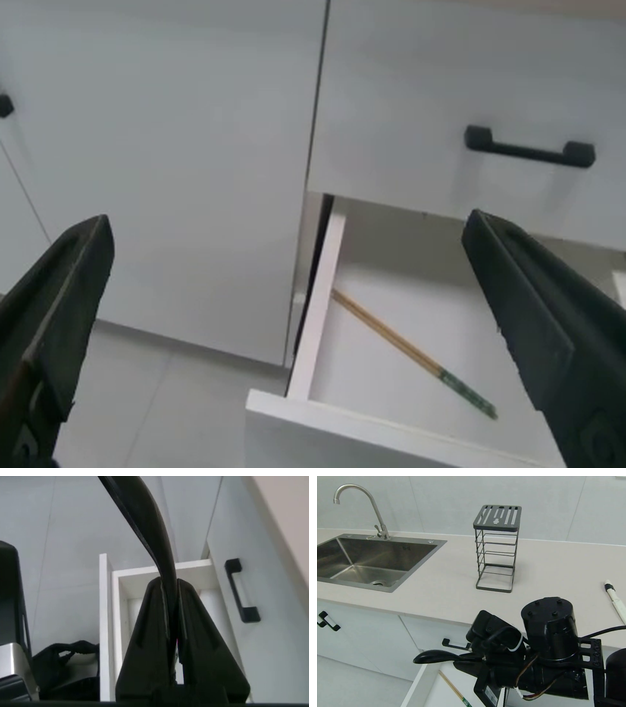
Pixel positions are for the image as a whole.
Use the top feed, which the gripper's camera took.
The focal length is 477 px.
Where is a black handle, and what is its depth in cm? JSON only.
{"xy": [529, 147], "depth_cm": 38.7}
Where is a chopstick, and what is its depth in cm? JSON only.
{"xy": [412, 354], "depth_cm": 57.5}
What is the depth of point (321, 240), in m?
0.566
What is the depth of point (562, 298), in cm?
9.2
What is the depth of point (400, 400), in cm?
54.3
